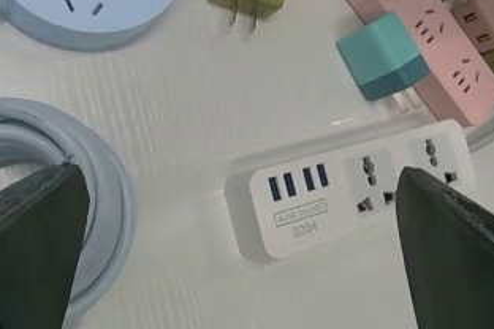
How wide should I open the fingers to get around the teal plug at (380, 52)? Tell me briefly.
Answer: The width of the teal plug at (380, 52) is 1.7 in.
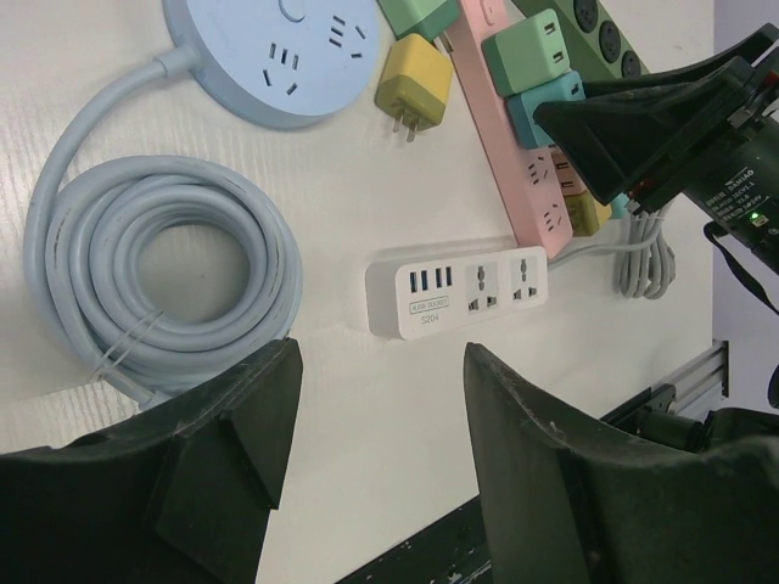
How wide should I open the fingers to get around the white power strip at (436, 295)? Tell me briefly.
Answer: The width of the white power strip at (436, 295) is 1.9 in.
